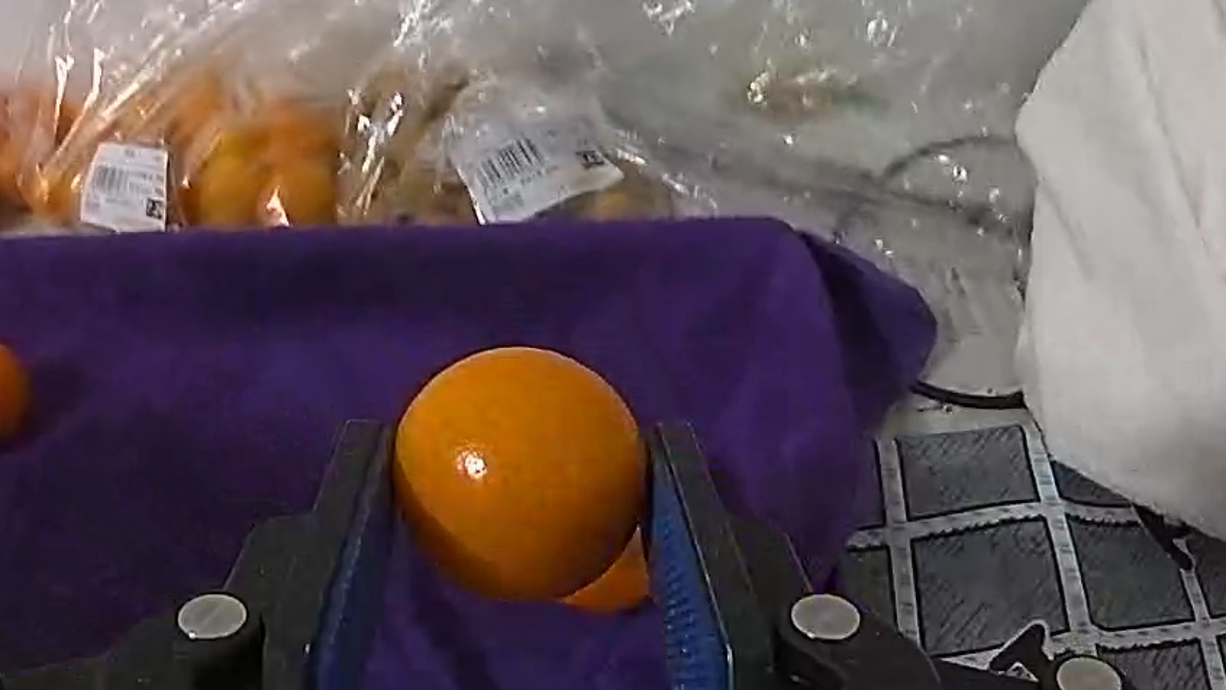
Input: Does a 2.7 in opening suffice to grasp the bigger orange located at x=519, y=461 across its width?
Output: yes
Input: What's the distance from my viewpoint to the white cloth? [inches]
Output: 6.3 in
